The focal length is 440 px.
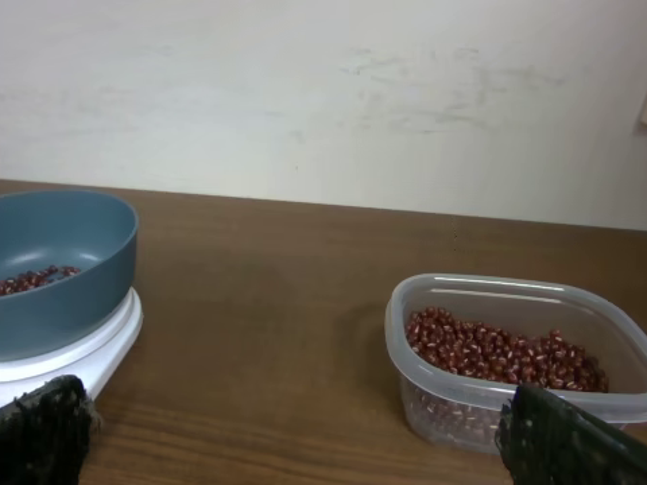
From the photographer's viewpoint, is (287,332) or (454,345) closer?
(454,345)

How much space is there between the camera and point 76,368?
298 mm

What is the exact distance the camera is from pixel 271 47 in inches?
21.37

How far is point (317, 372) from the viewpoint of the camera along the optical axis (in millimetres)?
343

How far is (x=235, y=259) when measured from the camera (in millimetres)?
488

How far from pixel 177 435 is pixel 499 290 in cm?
25.1

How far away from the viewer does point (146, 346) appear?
1.168ft

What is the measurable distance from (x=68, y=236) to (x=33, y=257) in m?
0.035

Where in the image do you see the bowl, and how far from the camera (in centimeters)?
(7, 271), 36.2 centimeters

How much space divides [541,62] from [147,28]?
48.5cm

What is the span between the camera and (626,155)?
1.843 ft

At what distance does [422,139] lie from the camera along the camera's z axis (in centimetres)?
57.8

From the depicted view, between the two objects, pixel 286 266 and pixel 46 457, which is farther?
pixel 286 266

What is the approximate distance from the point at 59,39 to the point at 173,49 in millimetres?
159

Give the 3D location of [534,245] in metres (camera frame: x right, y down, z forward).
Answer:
(0.261, 0.004, 0.554)

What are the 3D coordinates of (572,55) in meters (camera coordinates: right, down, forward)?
(0.287, -0.216, 0.516)

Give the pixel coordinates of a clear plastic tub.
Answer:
(529, 356)

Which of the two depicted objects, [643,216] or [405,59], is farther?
[643,216]

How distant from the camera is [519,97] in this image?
543mm
